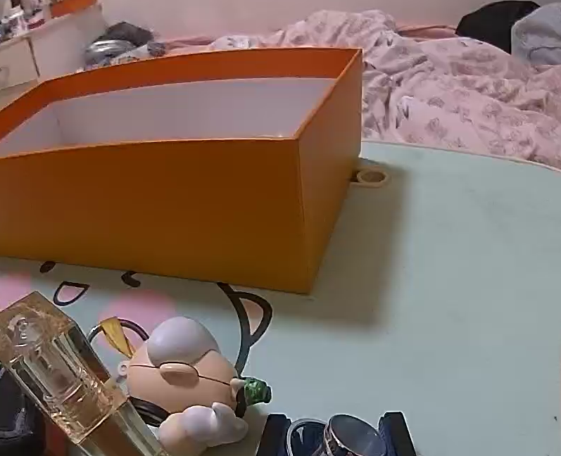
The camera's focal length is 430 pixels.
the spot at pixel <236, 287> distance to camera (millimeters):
181
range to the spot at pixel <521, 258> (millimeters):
178
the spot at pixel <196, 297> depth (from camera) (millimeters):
179
